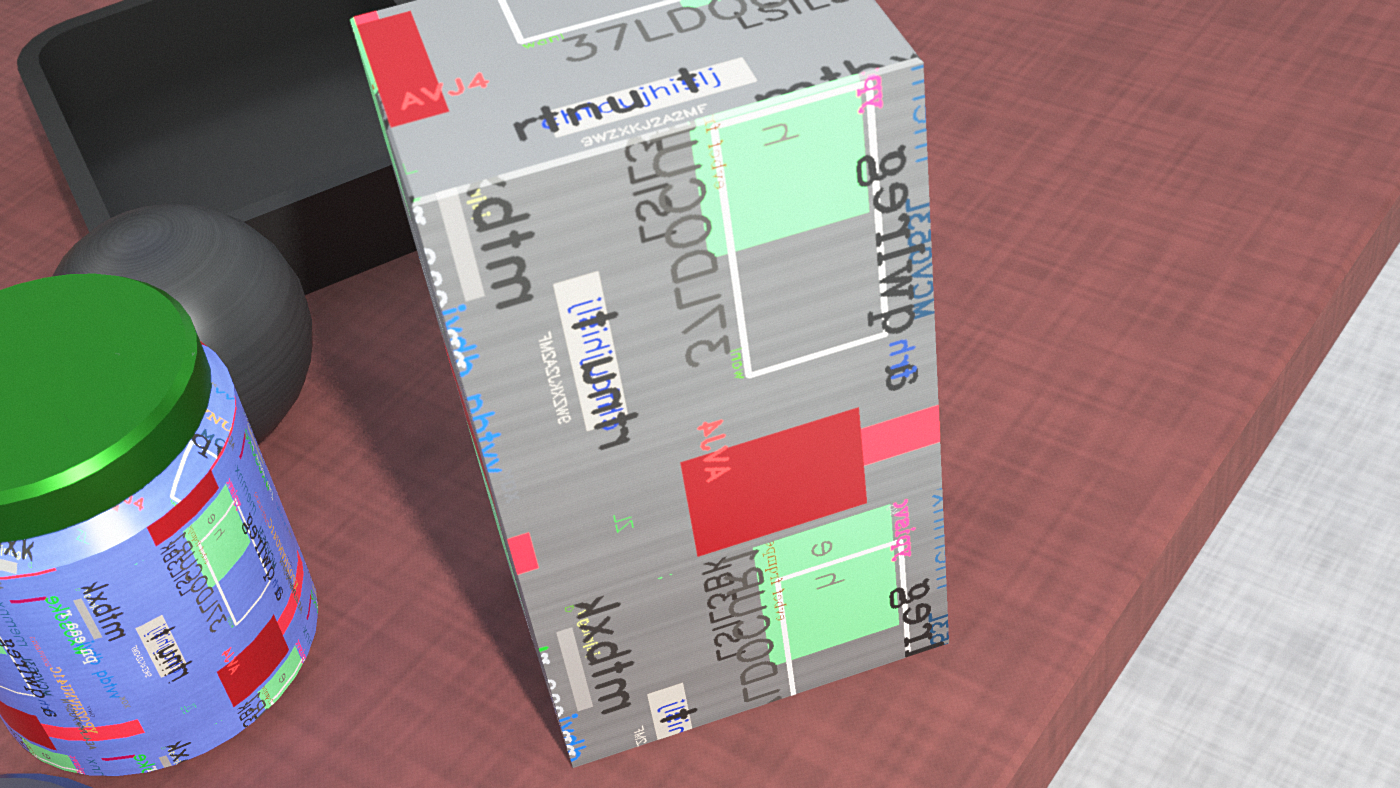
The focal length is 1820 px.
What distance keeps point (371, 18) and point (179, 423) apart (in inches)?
3.98

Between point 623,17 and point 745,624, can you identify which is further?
point 745,624

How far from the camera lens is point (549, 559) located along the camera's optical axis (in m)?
0.384

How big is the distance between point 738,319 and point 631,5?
0.214 feet

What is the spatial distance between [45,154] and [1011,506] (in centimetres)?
38.5

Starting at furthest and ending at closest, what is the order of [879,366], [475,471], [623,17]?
[475,471] > [879,366] > [623,17]

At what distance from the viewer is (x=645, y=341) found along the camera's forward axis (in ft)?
1.161

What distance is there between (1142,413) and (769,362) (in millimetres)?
167

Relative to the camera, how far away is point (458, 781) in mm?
434

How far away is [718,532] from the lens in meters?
0.395

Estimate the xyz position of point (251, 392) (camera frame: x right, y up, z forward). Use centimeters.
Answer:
(-12.1, 0.0, 49.0)

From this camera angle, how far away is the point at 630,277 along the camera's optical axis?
1.125 feet

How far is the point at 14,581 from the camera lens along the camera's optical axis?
39.1 cm

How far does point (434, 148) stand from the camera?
32.9 cm

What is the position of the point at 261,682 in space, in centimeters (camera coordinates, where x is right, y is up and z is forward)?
(-10.7, -7.0, 44.4)

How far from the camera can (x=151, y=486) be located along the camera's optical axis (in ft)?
1.307

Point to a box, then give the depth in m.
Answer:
(683, 335), 0.356 m

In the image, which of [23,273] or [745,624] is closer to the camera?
[745,624]
